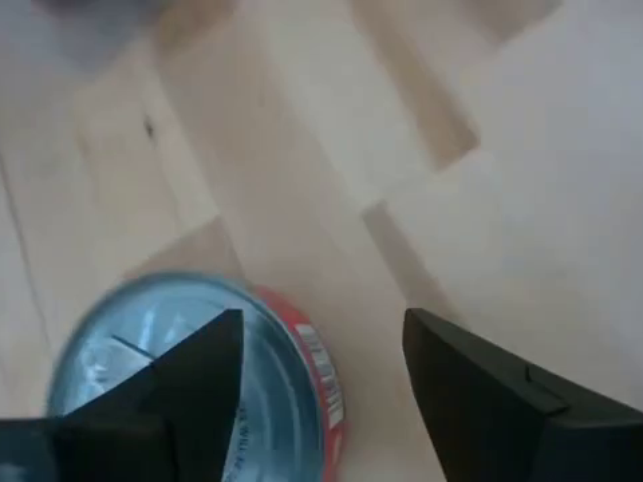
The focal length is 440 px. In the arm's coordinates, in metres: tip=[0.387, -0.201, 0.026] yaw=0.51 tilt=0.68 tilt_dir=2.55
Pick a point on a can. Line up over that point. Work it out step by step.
Can: at (290, 422)
Spot straight below the gripper: (359, 328)
Gap right in the picture ≈ -0.013 m
Gap up in the picture ≈ -0.025 m
Picture right, in the arm's axes = (cos(yaw), sin(yaw)) = (cos(0.51), sin(0.51)) = (0.873, 0.488)
Picture up, in the arm's axes = (-sin(yaw), cos(yaw)) = (-0.488, 0.873)
Move = gap right · picture right + gap up · picture up = -0.013 · (0.873, 0.488) + (-0.025) · (-0.488, 0.873) = (0.001, -0.028) m
Target = tip + move = (0.387, -0.201) + (0.001, -0.028) = (0.388, -0.229) m
Distance to move = √(0.001² + (-0.028)²) = 0.028 m
Lined up before moving (within 0.02 m)? 0.028 ≥ 0.02, so no
